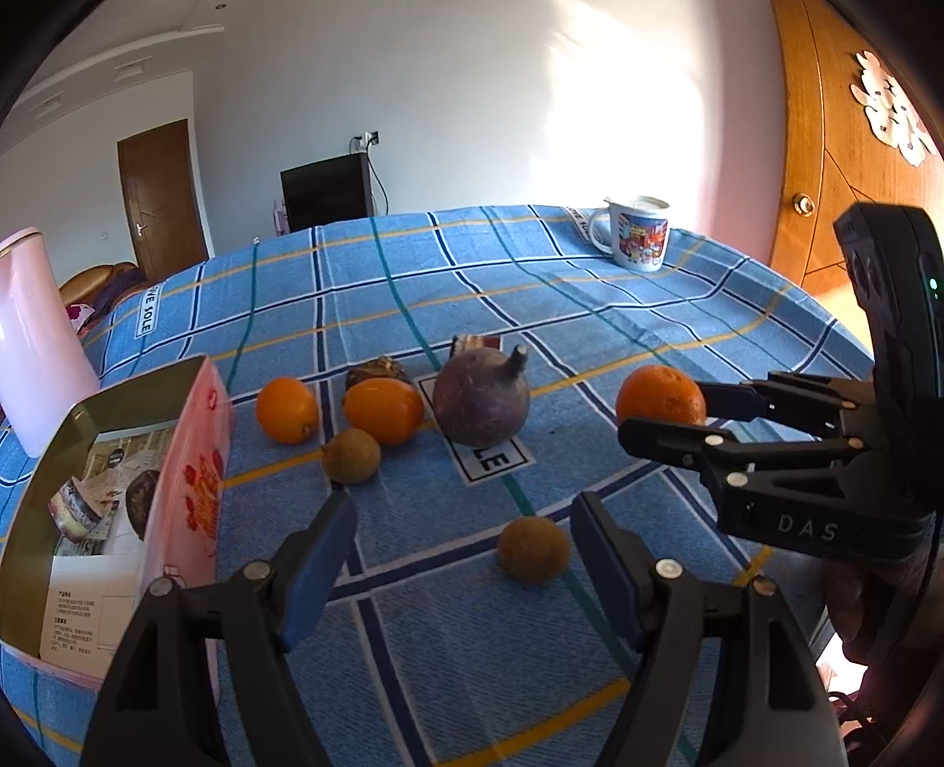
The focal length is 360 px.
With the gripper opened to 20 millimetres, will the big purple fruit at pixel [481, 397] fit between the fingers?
No.

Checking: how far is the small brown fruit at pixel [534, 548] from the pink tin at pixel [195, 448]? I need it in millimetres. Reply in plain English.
~162 millimetres

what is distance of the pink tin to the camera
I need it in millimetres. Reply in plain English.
142 millimetres, roughly.

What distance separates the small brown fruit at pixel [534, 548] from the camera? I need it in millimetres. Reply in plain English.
Approximately 119 millimetres.

